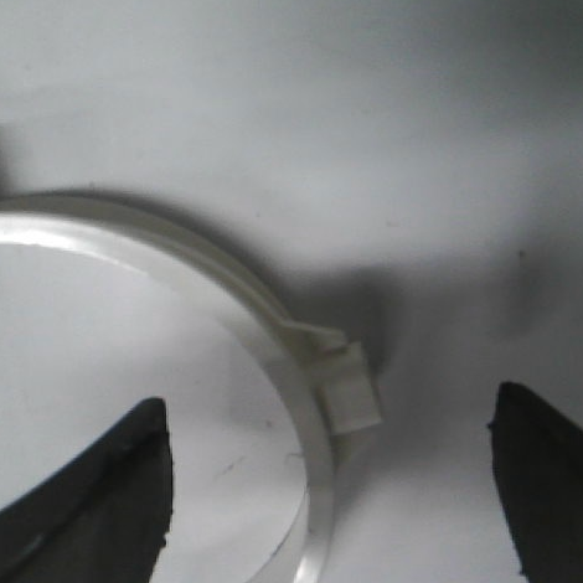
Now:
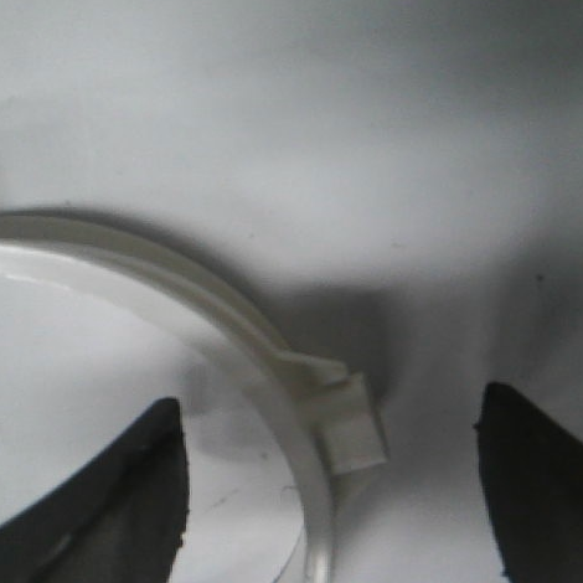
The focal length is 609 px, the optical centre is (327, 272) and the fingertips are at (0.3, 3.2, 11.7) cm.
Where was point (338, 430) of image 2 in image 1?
[338, 391]
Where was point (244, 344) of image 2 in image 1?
[253, 311]
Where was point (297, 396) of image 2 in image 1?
[301, 361]
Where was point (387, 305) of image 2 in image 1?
[386, 284]
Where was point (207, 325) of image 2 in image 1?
[221, 293]
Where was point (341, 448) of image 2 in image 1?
[341, 409]
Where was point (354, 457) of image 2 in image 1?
[352, 417]
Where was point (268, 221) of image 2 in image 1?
[273, 201]
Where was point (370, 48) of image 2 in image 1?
[368, 43]
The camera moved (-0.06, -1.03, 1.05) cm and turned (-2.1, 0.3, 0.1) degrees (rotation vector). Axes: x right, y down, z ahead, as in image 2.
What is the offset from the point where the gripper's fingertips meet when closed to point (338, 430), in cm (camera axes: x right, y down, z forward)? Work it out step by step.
Same point in image 1: (338, 391)
Lens distortion: small
Without the rotation = (338, 391) rotated by (2.1, -0.3, -0.1) degrees = (335, 368)
Parallax in y = 368 - 430 = -62 px
Pixels from centre = 368 - 272 = 96 px
Depth = (focal length * move down - pixels from centre * move ahead) / parallax = (609 * (-1.03) - 96 * 1.05) / (-62) = (-627.27 - 100.8) / (-62) = -728.07 / (-62) = 11.7 cm
Right of the camera = (x - centre x) * depth / focal length = (338 - 327) * 11.7 / 609 = 0.2 cm
Down from the camera = (y - centre y) * depth / focal length = (430 - 272) * 11.7 / 609 = 3.0 cm
From the fingertips = (right, down, depth) - fingertips = (0.2, 3.0, 11.7) - (0.3, 3.2, 11.7) = (-0.1, -0.2, 0.0) cm
Between the fingers? yes
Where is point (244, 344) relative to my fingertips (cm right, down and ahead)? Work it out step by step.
Same point in image 1: (253, 311)
Lens distortion: small
Without the rotation = (253, 311) rotated by (2.1, -0.3, -0.1) degrees = (250, 289)
Parallax in y = 289 - 344 = -55 px
Pixels from centre = 289 - 272 = 17 px
Depth = (focal length * move down - pixels from centre * move ahead) / parallax = (609 * (-1.03) - 17 * 1.05) / (-55) = (-627.27 - 17.85) / (-55) = -645.12 / (-55) = 11.7 cm
Right of the camera = (x - centre x) * depth / focal length = (244 - 327) * 11.7 / 609 = -1.6 cm
Down from the camera = (y - centre y) * depth / focal length = (344 - 272) * 11.7 / 609 = 1.4 cm
From the fingertips = (right, down, depth) - fingertips = (-1.6, 1.4, 11.7) - (0.3, 3.2, 11.7) = (-1.9, -1.8, 0.0) cm
Between the fingers? maybe
